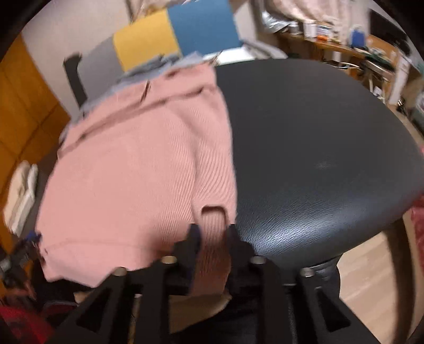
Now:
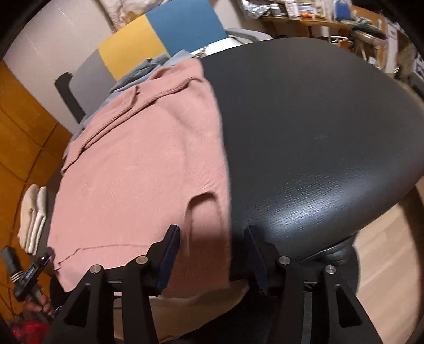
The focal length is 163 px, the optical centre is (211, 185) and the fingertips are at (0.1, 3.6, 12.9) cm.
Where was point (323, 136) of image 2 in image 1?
[327, 164]
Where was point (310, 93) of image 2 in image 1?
[317, 118]
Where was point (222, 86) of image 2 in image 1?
[234, 98]
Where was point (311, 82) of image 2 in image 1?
[319, 107]
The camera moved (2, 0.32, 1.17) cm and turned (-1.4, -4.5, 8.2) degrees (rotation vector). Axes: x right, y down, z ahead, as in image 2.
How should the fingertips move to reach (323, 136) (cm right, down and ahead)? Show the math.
In image 1: (327, 164)
Lens distortion: too large to triangulate
Depth ~ 14.1 cm
Right of the camera ~ 12.2 cm
Down from the camera ~ -5.4 cm
Offset = (right, down, depth) - fingertips = (12.2, -5.4, 14.1) - (0.1, 3.6, 12.9) = (12.1, -9.0, 1.2) cm
Would closing now pinch that exact spot? no
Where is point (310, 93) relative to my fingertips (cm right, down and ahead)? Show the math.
In image 1: (317, 118)
Lens distortion: too large to triangulate
Depth ~ 17.5 cm
Right of the camera ~ 14.3 cm
Down from the camera ~ -13.3 cm
Offset = (right, down, depth) - fingertips = (14.3, -13.3, 17.5) - (0.1, 3.6, 12.9) = (14.2, -16.9, 4.6) cm
Would closing now pinch that exact spot? no
